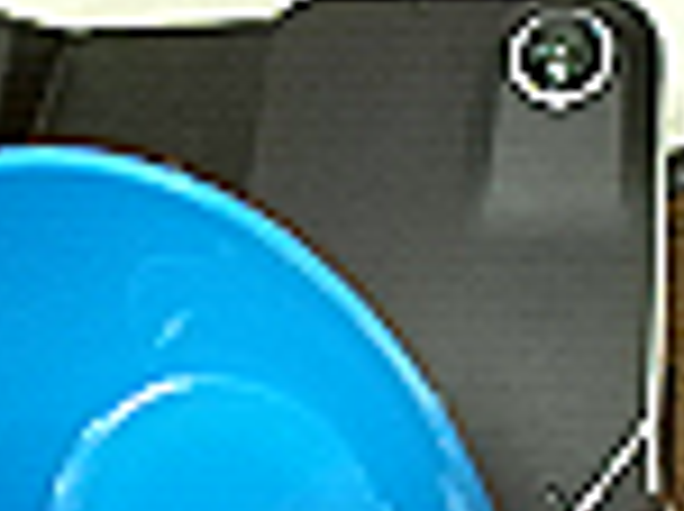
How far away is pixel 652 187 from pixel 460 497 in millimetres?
338

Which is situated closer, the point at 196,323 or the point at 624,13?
the point at 196,323

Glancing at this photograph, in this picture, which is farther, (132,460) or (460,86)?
(460,86)

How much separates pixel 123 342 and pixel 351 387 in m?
0.06

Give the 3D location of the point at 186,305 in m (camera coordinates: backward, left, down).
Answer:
(-0.178, 0.033, 0.011)

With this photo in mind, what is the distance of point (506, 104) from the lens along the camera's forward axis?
44.8 centimetres

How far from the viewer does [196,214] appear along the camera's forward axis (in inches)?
5.83

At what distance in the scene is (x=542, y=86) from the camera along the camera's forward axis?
0.44m

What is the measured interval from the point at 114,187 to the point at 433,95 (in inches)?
13.16

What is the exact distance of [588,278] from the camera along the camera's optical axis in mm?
410

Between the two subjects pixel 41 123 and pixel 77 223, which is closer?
pixel 77 223

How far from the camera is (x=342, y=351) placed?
0.496 ft

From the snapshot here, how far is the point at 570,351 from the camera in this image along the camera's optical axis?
0.40m

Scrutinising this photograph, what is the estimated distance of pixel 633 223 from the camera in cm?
41.3

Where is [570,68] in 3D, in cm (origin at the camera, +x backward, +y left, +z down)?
(-44.0, -12.1, -9.9)

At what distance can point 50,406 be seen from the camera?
0.20 meters

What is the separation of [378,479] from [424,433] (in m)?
0.03

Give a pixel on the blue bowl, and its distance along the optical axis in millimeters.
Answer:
[77,469], 201 millimeters
